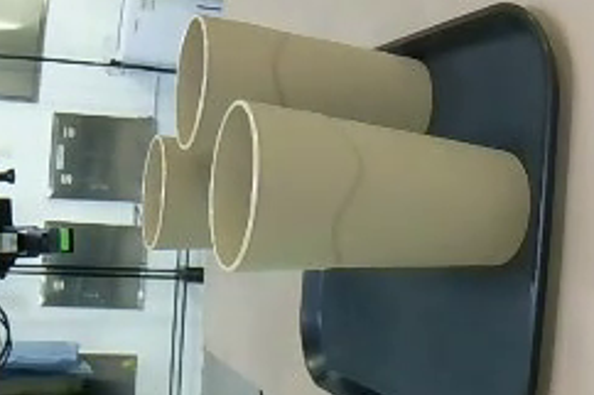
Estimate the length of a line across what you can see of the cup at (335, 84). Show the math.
Actual span ≈ 16.6 cm
Endpoints: (177, 84), (430, 84)
Span in pixels = 430 − 177 = 253 px
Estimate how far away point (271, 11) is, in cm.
91.6
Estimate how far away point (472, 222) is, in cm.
45.3
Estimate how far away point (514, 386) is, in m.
0.472
